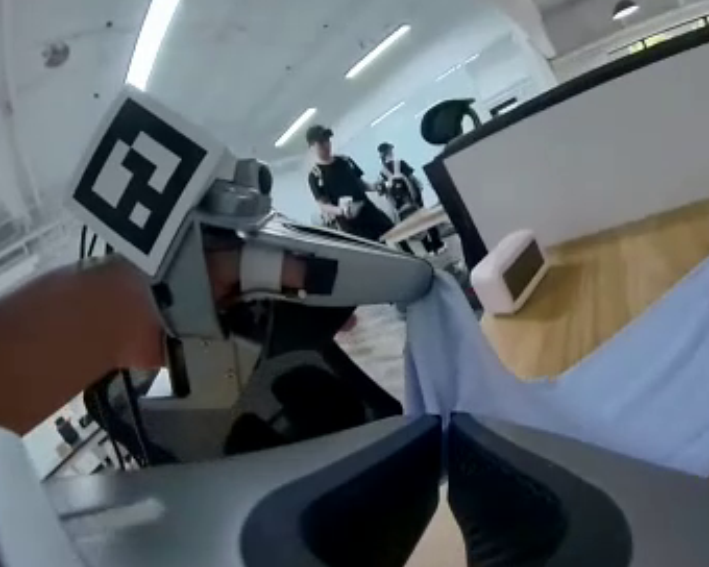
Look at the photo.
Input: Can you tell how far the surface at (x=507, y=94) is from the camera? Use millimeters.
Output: Around 3994 millimeters.
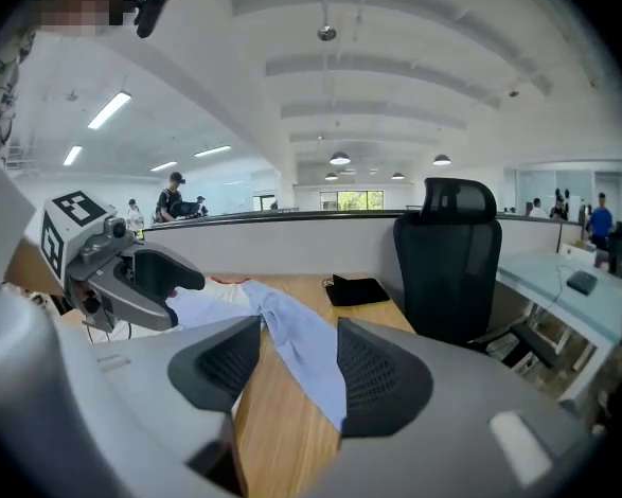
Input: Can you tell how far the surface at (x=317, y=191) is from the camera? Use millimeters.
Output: Around 5955 millimeters.
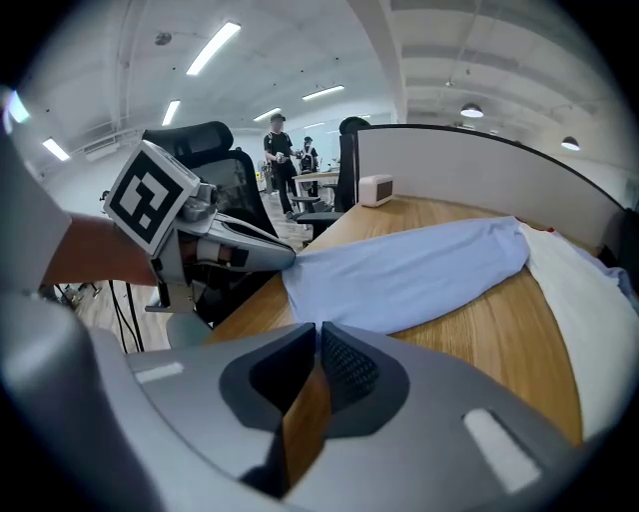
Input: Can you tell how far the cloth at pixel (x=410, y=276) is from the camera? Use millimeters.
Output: Around 152 millimeters.
